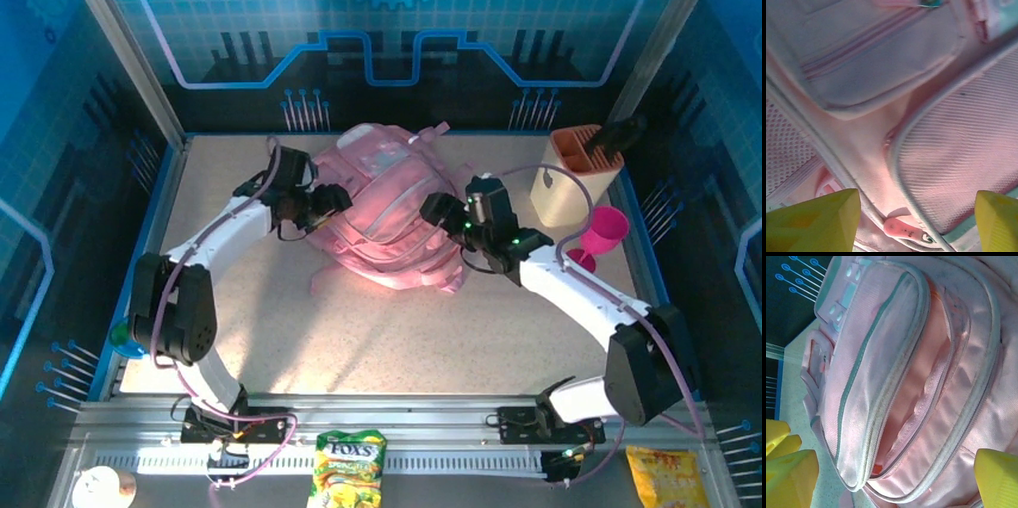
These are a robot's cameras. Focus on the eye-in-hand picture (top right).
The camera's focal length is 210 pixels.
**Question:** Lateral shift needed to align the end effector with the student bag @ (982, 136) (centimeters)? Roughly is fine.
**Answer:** Right 5 cm

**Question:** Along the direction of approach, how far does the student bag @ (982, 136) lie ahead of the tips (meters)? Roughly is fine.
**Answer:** 0.06 m

